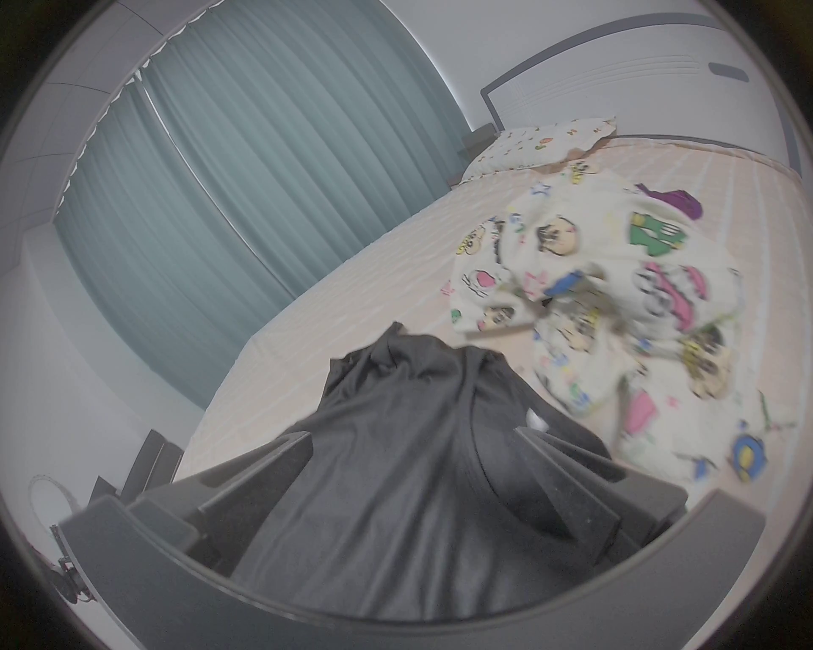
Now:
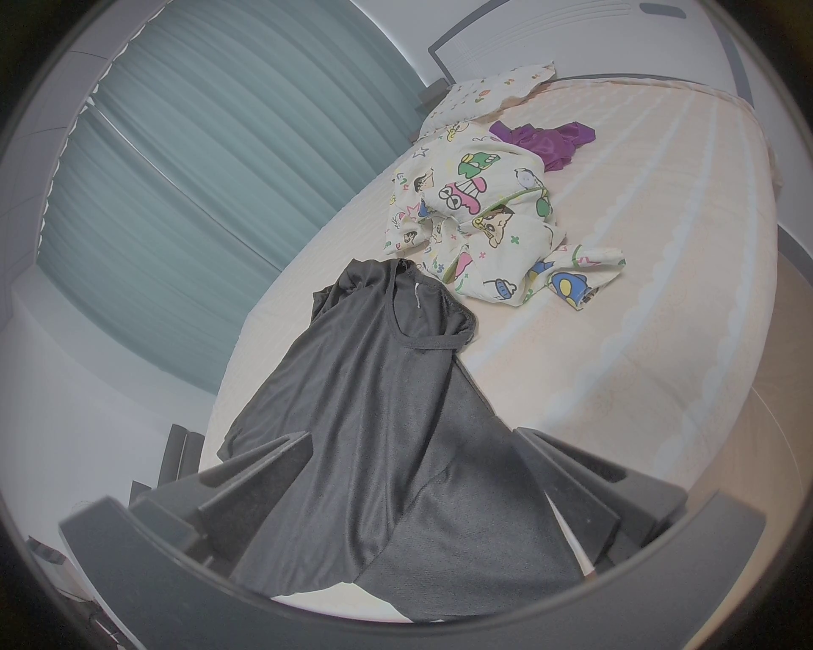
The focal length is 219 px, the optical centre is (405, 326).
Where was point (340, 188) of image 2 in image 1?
[370, 221]
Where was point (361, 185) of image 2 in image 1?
[394, 221]
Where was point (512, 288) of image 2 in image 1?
[711, 471]
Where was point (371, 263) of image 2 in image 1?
[431, 342]
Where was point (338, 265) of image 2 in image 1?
[365, 318]
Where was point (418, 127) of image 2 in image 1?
[460, 170]
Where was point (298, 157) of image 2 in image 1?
[332, 181]
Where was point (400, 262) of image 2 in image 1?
[485, 354]
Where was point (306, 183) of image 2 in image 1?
[336, 210]
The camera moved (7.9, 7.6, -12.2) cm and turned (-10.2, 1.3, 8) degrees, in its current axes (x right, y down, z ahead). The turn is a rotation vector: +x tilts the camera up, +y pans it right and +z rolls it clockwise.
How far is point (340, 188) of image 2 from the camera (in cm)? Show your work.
Same point in image 1: (370, 221)
Lens distortion: too large to triangulate
Depth by eye ≈ 131.9 cm
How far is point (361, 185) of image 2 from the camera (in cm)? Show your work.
Same point in image 1: (394, 221)
Lens distortion: too large to triangulate
Depth by eye ≈ 135.8 cm
